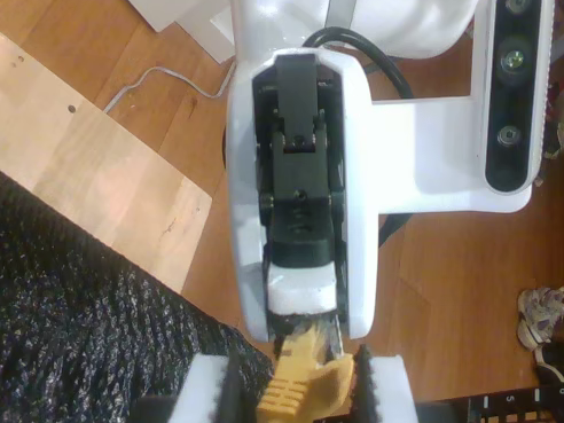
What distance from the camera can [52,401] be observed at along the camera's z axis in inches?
19.09

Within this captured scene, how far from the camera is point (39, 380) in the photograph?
48.2 cm

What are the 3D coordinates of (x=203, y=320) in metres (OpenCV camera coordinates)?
(-0.067, 0.094, 0.601)

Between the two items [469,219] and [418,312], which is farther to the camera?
[469,219]

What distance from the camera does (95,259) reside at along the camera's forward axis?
1.766ft

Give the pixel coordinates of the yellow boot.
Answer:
(300, 389)

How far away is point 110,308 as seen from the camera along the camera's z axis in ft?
1.76

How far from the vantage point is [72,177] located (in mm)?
667

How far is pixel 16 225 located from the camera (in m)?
0.50

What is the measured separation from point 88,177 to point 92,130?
5.2 centimetres

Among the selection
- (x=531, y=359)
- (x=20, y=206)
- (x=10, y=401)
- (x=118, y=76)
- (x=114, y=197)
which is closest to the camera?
(x=10, y=401)

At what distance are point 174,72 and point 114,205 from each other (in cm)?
141.0

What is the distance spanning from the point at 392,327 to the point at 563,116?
8.181 feet

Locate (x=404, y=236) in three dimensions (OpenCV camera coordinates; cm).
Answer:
(46.4, 9.6, 263.8)

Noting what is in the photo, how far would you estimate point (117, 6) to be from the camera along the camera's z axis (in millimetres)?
1947

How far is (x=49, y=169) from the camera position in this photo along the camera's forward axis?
2.141ft

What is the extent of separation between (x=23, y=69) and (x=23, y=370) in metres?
0.31

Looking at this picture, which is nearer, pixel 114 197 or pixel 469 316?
pixel 114 197
